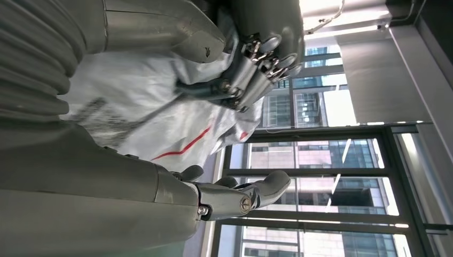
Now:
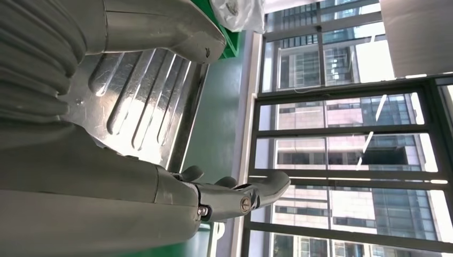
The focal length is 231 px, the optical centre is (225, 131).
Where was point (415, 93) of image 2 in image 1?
[376, 139]
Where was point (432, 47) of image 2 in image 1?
[387, 99]
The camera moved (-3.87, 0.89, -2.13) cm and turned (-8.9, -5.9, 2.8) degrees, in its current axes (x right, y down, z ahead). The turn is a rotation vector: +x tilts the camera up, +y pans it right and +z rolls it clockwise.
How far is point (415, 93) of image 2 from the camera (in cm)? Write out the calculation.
Same point in image 1: (376, 139)
Lens distortion: small
With the camera's turn undone = (376, 139) rotated by (8.9, 5.9, -2.8) degrees = (414, 93)
Disparity in x = 414 − 415 = -1 px, too small to triangulate
Depth by eye ≈ 248.1 cm
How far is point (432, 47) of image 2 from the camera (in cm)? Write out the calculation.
Same point in image 1: (387, 99)
Lens distortion: small
With the camera's turn undone = (387, 99) rotated by (8.9, 5.9, -2.8) degrees = (430, 47)
Disparity in x = 430 − 432 = -2 px, too small to triangulate
Depth by eye ≈ 249.3 cm
